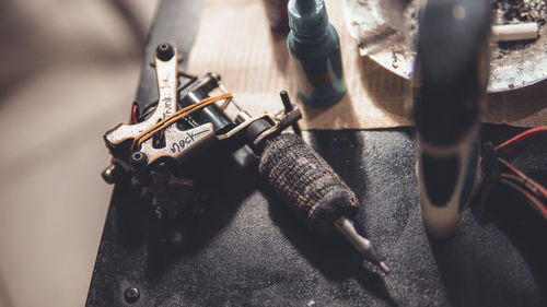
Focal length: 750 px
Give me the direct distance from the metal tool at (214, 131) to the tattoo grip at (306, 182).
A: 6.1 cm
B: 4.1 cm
A
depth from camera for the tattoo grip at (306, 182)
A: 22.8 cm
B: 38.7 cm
B
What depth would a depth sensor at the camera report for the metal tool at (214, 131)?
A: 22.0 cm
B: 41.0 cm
B
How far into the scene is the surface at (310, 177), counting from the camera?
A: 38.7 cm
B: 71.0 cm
A
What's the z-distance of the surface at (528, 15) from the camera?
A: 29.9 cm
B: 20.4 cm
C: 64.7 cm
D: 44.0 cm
D
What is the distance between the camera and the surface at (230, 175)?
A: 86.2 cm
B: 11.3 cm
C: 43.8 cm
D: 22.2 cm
C
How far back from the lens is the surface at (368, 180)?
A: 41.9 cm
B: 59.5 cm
A
